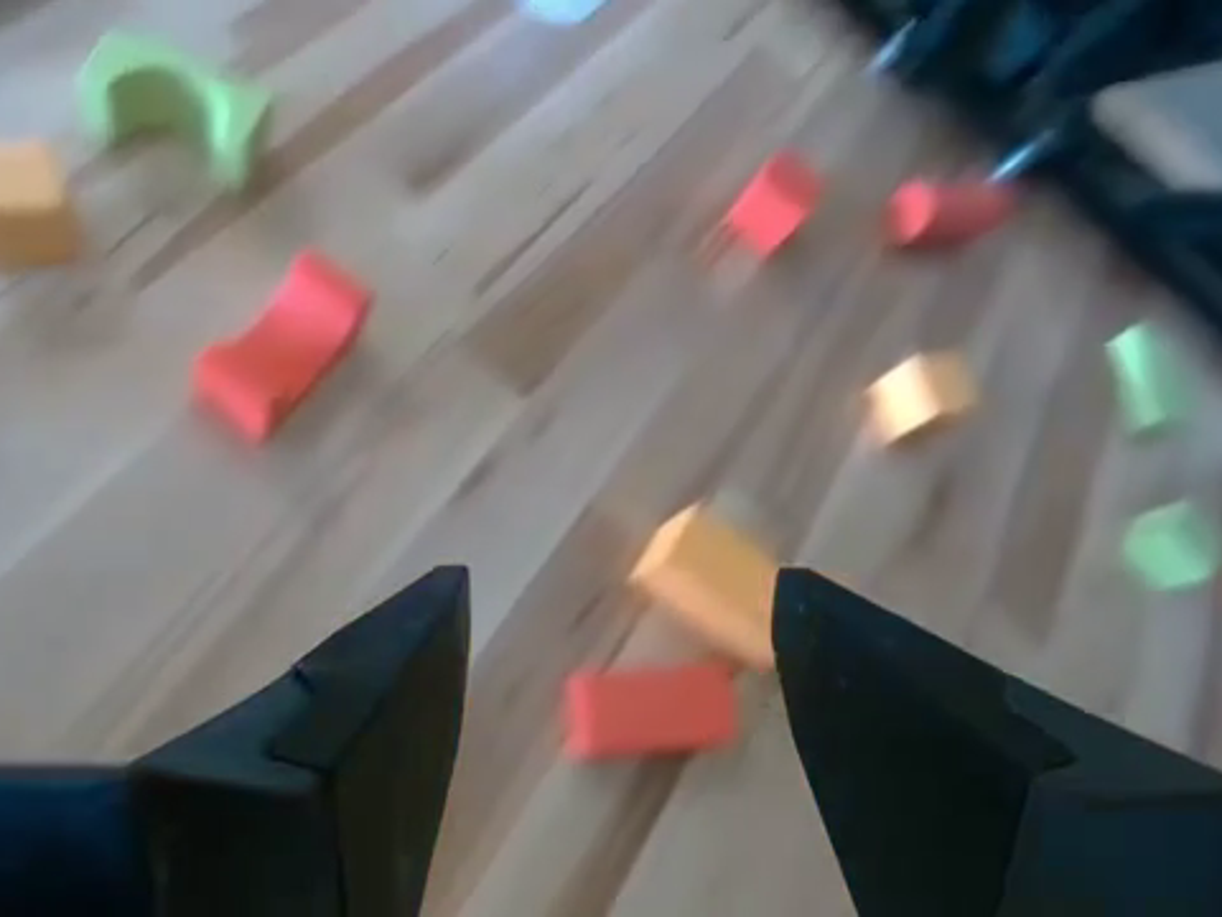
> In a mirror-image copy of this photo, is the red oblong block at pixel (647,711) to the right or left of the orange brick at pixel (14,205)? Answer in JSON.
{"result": "left"}
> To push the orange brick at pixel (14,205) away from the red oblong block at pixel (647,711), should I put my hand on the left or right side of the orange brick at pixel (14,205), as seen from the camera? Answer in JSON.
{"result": "right"}
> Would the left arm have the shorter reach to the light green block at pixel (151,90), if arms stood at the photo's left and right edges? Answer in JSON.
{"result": "yes"}
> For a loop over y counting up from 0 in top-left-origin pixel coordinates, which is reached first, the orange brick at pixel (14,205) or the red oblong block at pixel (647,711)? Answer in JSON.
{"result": "the orange brick"}
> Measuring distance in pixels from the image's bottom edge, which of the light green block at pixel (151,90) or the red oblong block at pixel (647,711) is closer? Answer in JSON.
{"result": "the red oblong block"}
